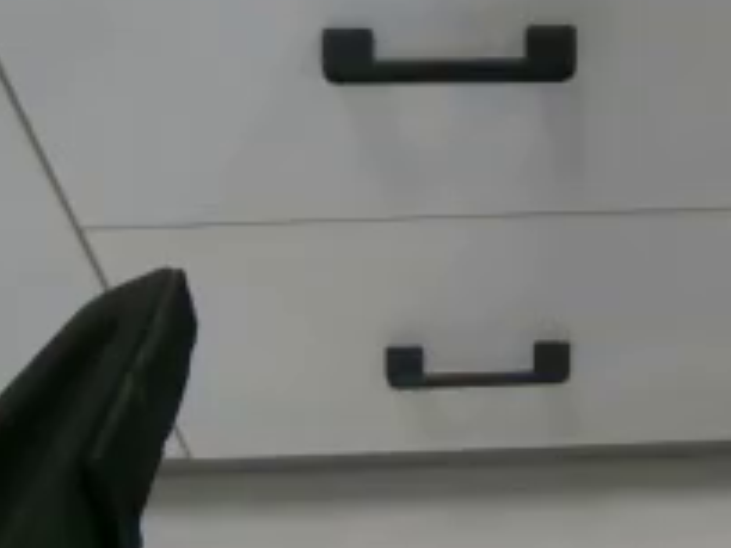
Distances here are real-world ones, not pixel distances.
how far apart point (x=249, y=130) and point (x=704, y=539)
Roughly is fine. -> 43 centimetres
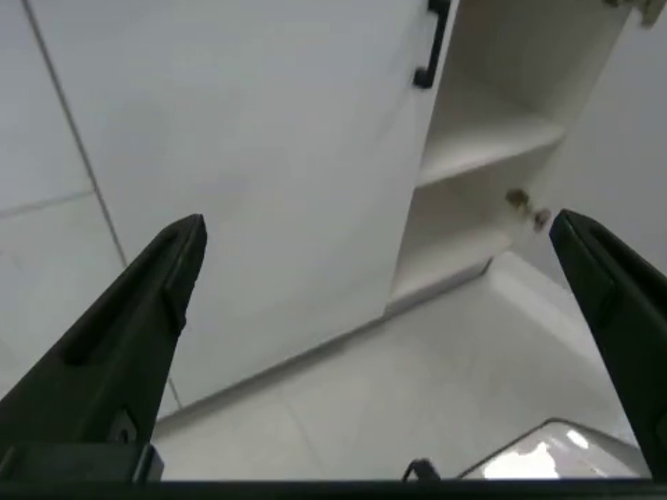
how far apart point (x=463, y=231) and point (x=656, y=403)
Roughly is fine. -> 97 centimetres
